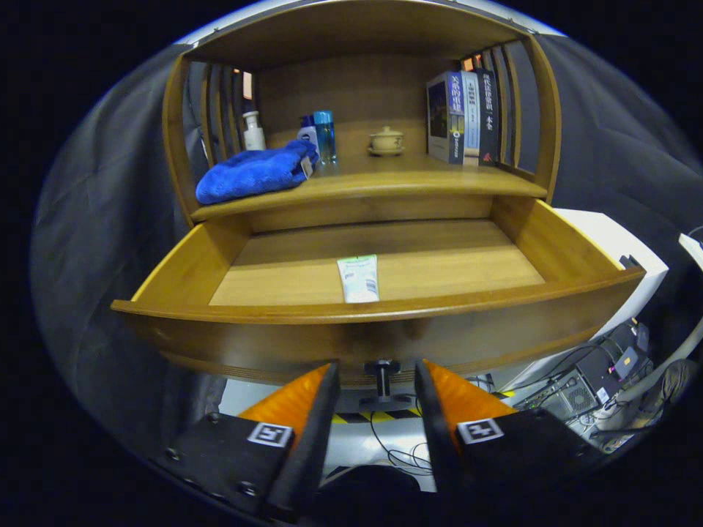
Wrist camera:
Q1. Range to the point at 373,230 (centimetres)?
A1. 43.6 centimetres

Q2. So how far away from us is the point at 425,157 in this picture (centimetres)?
A2. 49.5 centimetres

Q3. How far is the point at 325,241 away from the point at 207,195 (centimetres)?
A3. 22.6 centimetres

Q4. Depth of the point at 325,241 from the viewer (centimetres)?
A4. 42.3 centimetres

Q5. Compute the depth of the point at 223,312 in camera coordinates. I need it in centimetres.
A5. 12.4 centimetres

Q6. Report the depth value at the point at 230,117. I need it in centimetres.
A6. 36.8 centimetres

